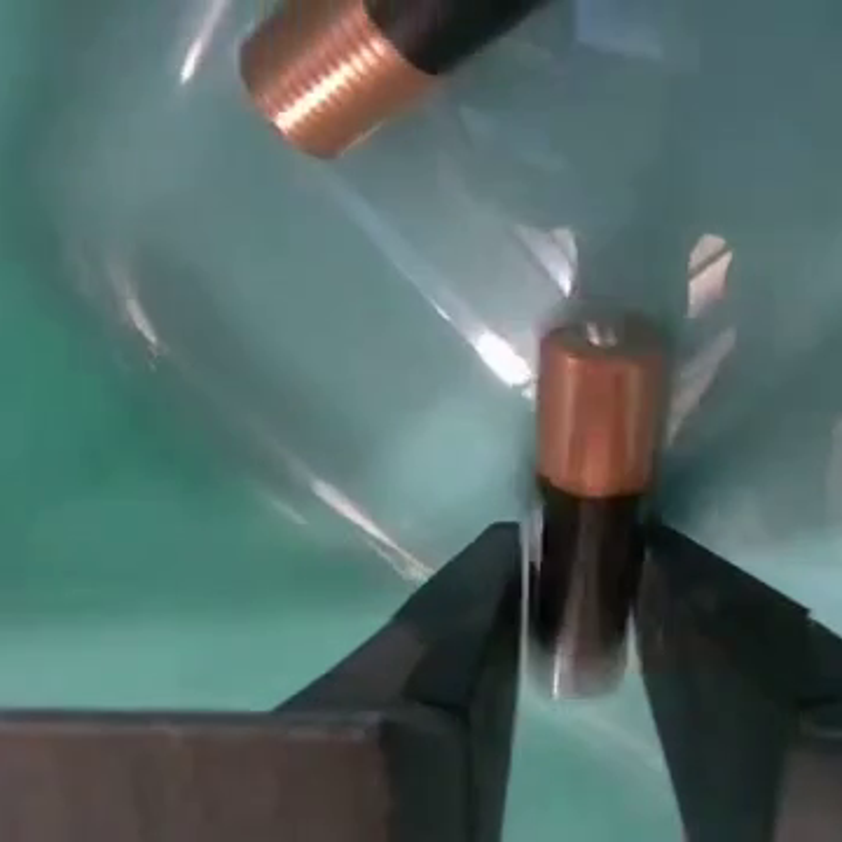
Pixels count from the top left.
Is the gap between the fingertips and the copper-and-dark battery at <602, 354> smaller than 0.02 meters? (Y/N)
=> N
